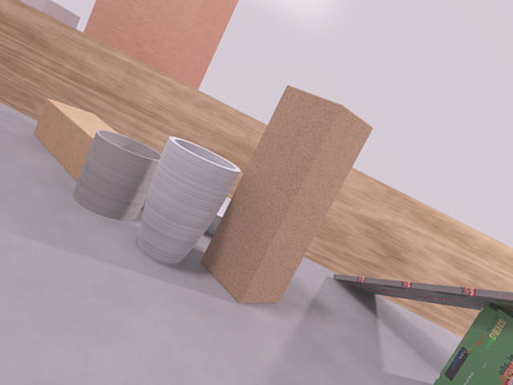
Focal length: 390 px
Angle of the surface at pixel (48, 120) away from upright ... 0 deg
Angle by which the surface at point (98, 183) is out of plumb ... 2 deg
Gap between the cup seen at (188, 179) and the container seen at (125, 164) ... 0.7 in
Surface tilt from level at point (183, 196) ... 86 deg
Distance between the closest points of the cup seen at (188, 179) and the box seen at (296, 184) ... 0.2 in
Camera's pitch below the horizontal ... 9 deg
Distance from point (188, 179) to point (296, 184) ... 2.8 in
